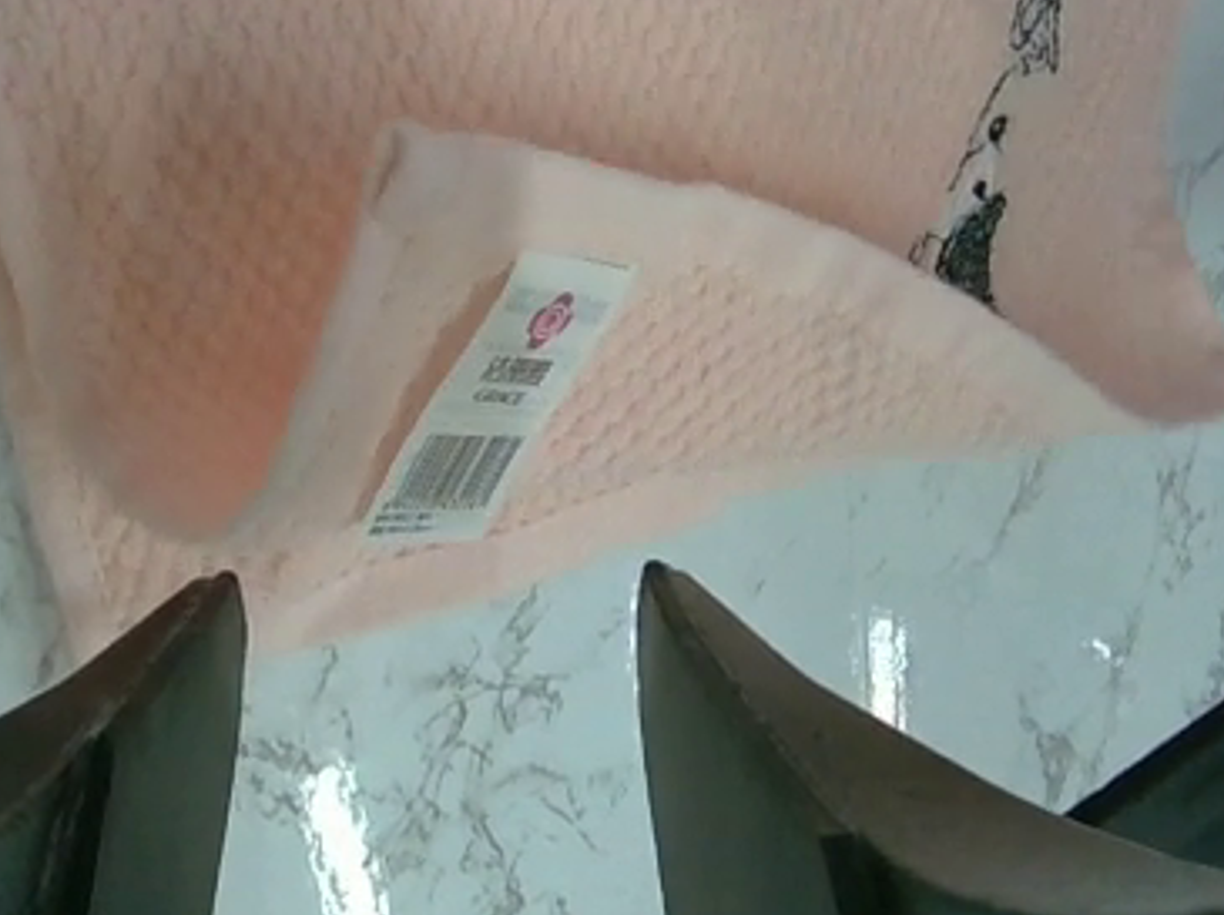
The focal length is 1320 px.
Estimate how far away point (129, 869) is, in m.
0.096
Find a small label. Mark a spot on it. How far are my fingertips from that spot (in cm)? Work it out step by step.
Where the fingertips would meet: at (434, 606), depth ≈ 14.9 cm
Small label: at (454, 470), depth ≈ 20.1 cm
Forward = object depth - fingertip depth = 20.1 - 14.9 = 5.2 cm
Right of the fingertips ≈ 0.2 cm
Down from the fingertips ≈ -1.4 cm
Distance = √(forward² + right² + down²) = √(5.2² + 0.2² + (-1.4)²) = 5.4 cm
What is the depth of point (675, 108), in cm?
22.0
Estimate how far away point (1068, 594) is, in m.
0.332
